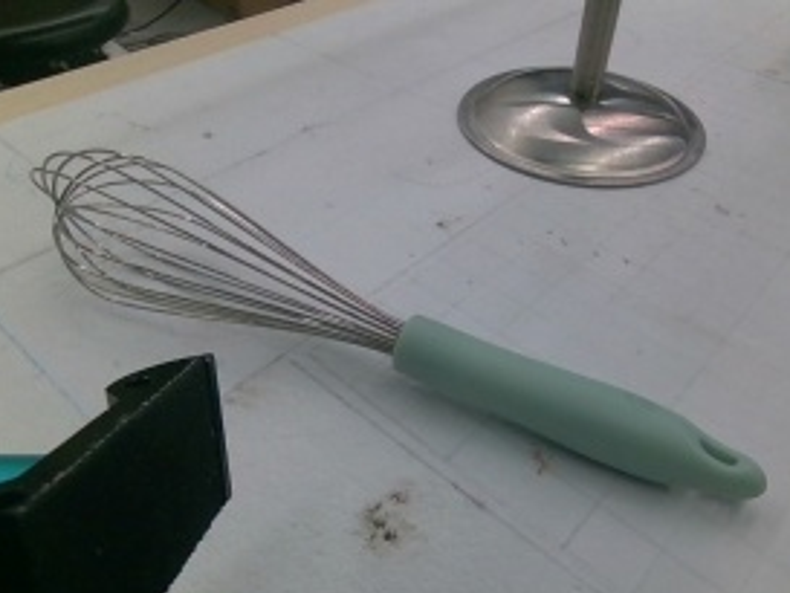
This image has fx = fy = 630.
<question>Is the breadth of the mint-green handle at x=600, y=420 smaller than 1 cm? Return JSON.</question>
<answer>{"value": false}</answer>
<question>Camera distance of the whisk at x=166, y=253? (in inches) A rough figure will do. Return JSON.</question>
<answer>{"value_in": 11}</answer>
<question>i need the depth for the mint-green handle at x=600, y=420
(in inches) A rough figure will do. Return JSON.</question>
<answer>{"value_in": 8}</answer>
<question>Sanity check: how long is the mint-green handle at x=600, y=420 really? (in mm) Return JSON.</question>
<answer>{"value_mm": 125}</answer>
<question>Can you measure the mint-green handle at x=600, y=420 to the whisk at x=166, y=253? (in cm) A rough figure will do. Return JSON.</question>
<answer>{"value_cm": 20}</answer>
